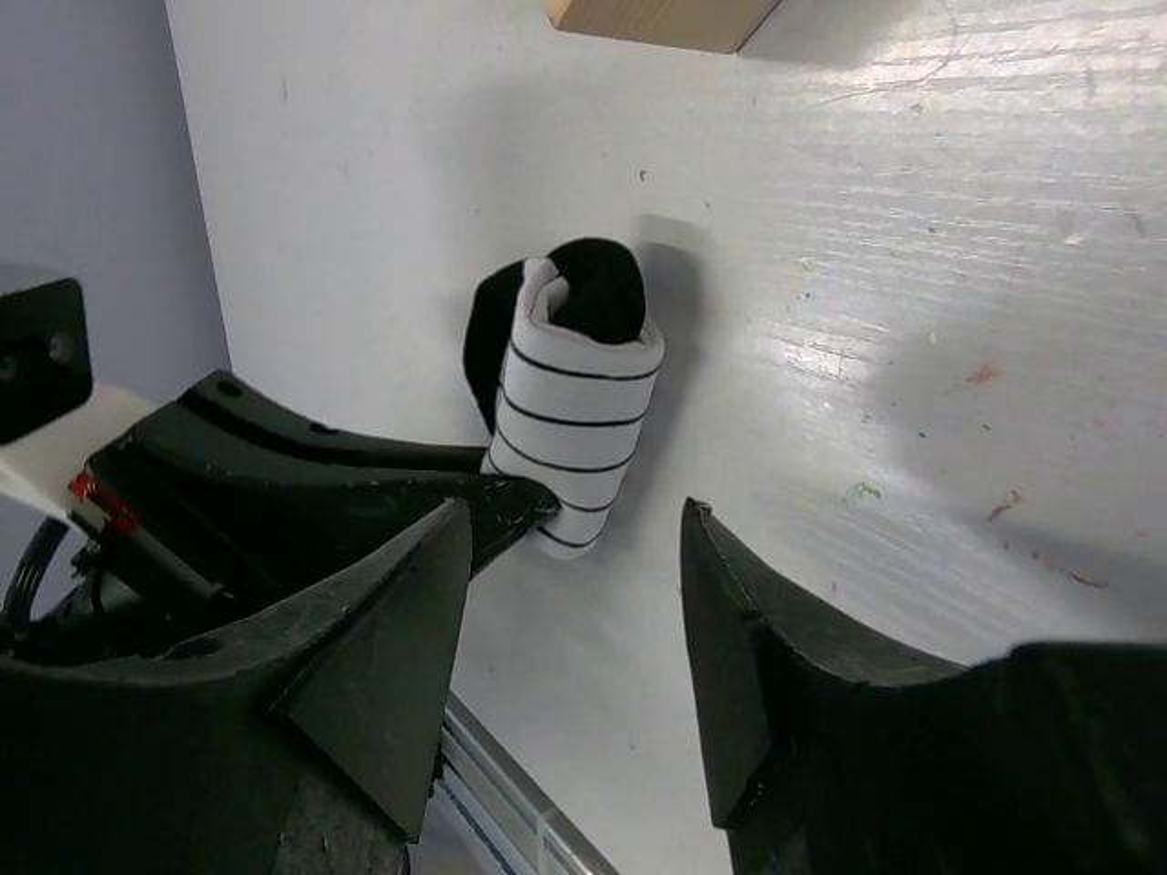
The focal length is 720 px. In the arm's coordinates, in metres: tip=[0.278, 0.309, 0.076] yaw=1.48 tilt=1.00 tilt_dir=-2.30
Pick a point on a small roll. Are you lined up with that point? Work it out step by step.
Small roll: pixel (573, 392)
Going straight down, the gripper lands at: (773, 451)
Error right in the picture ~ -0.042 m
Error up in the picture ~ 0.012 m
Picture right, in the arm's axes = (cos(yaw), sin(yaw)) = (cos(1.48), sin(1.48)) = (0.091, 0.996)
Picture up, in the arm's axes = (-sin(yaw), cos(yaw)) = (-0.996, 0.091)
Move = error right * picture right + error up * picture up = -0.042 * (0.091, 0.996) + 0.012 * (-0.996, 0.091) = (-0.016, -0.041) m
Target = tip + move = (0.278, 0.309) + (-0.016, -0.041) = (0.262, 0.268) m
Distance to move = sqrt((-0.016)**2 + (-0.041)**2) = 0.044 m
Lined up (within 0.02 m)? 0.044 >= 0.02, so no
